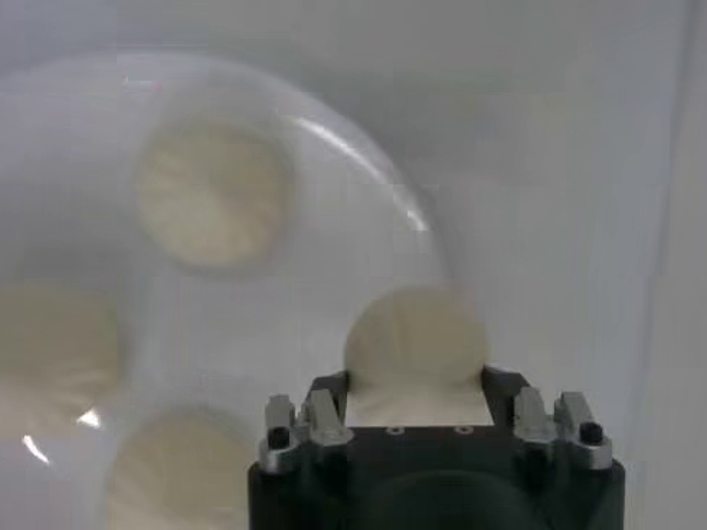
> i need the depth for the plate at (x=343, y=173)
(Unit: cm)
About 29.4 centimeters.
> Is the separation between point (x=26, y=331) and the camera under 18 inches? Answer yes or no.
Yes.
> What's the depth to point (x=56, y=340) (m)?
Around 0.266 meters.
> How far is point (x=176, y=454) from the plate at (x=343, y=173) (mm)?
That's roughly 195 millimeters.
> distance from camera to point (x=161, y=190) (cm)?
Around 27.9 centimeters.
